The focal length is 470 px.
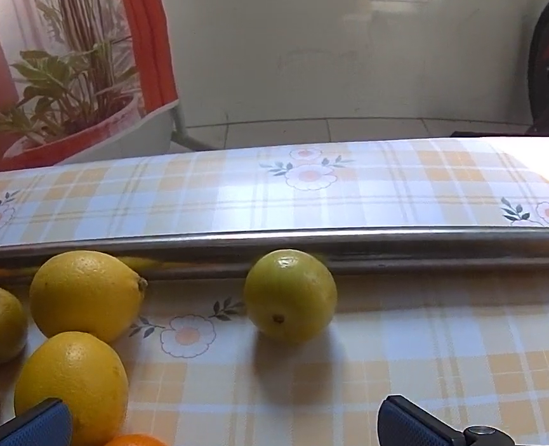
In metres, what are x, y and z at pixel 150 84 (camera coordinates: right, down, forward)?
(-0.289, -0.342, 1.087)

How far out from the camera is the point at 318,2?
3.947 feet

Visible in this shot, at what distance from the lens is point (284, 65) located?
1.318m

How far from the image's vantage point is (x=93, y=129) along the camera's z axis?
1018 mm

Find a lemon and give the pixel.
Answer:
(72,391)

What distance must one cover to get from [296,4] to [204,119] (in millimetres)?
452

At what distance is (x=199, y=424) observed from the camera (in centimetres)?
21.2

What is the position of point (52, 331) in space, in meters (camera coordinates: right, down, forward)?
(-0.117, 0.055, 0.226)

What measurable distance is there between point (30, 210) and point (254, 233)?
21.6 centimetres

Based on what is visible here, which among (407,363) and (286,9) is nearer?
(407,363)

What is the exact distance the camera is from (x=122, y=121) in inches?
41.87

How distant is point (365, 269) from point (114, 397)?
15.5cm

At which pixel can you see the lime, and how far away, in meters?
[290,295], 0.225 meters

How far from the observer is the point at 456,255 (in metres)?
0.265

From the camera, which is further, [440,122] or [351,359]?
[440,122]

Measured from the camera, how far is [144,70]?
1.055 metres

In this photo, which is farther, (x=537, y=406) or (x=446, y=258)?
(x=446, y=258)

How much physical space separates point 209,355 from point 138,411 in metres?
0.049

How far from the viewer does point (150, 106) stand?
111.5 centimetres
